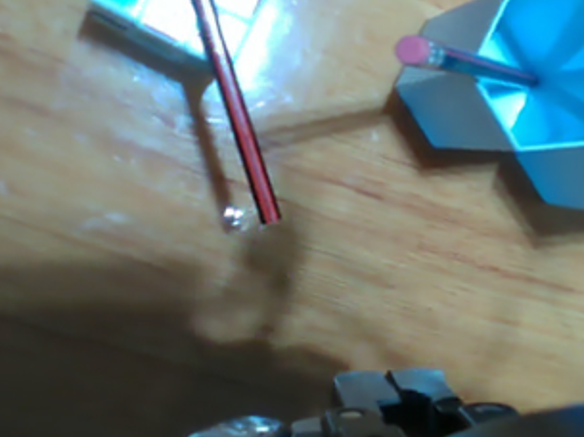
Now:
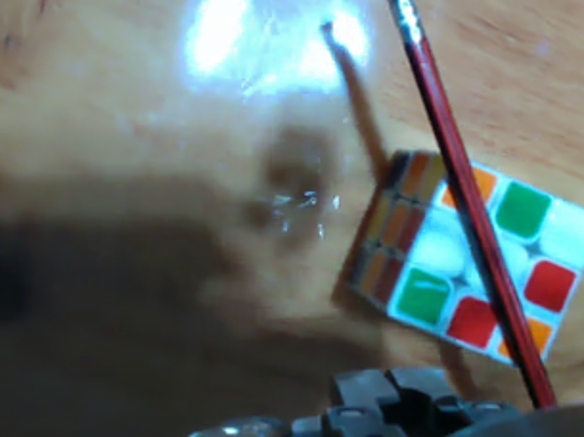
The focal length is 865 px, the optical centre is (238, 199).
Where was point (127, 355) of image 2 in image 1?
out of view
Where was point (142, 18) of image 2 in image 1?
out of view
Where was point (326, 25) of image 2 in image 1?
out of view
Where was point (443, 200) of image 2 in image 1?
out of view
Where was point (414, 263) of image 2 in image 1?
out of view
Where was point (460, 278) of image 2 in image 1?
out of view
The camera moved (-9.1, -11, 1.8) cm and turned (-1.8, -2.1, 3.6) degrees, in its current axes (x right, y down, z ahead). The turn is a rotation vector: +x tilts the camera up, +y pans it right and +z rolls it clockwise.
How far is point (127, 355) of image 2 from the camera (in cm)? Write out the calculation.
In image 1: out of view, so can't triangulate
Estimated depth ≈ 32.2 cm
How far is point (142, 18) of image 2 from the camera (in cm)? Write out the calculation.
In image 1: out of view, so can't triangulate
Estimated depth ≈ 31.1 cm
